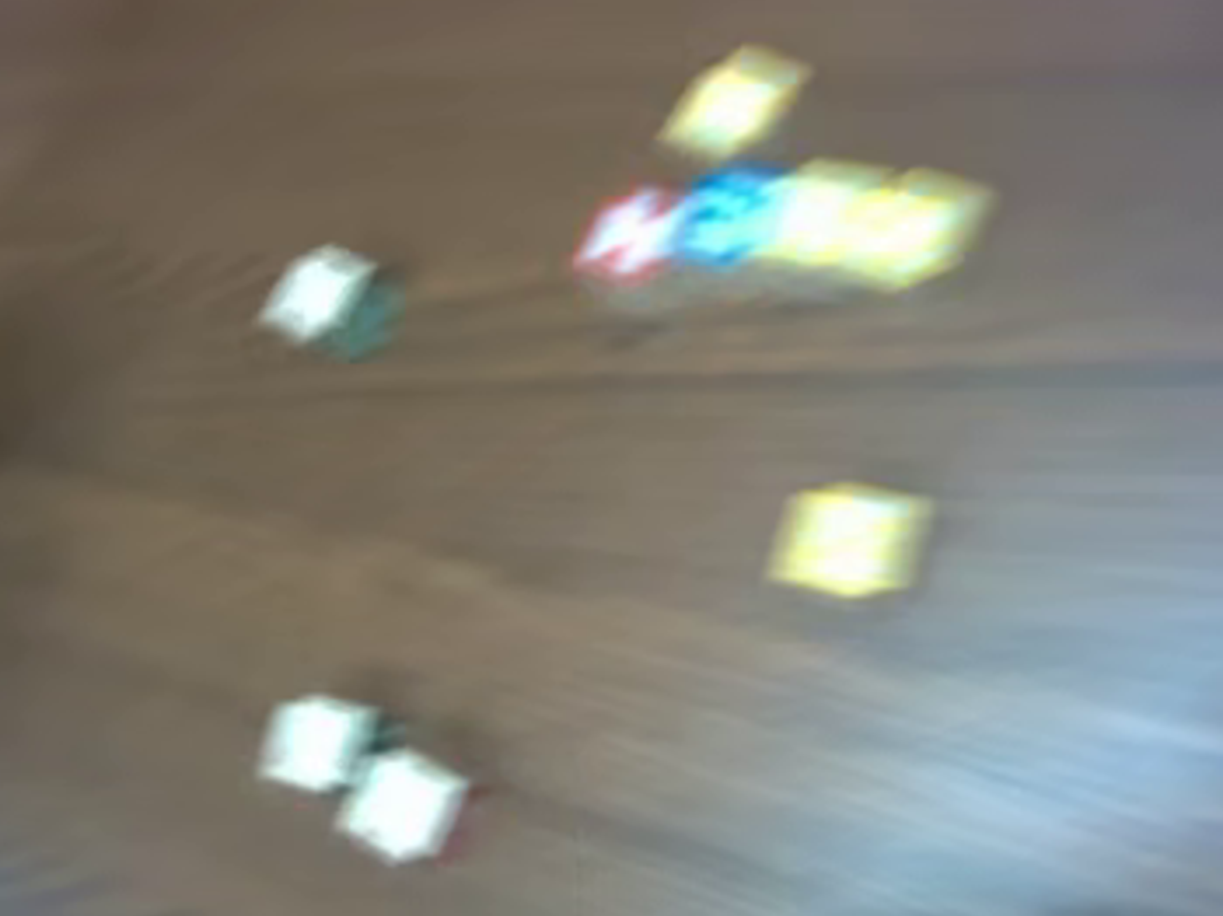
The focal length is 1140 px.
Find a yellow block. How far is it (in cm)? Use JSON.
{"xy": [847, 543], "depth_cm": 34.8}
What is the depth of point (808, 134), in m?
0.414
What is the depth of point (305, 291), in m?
0.462
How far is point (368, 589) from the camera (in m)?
0.455
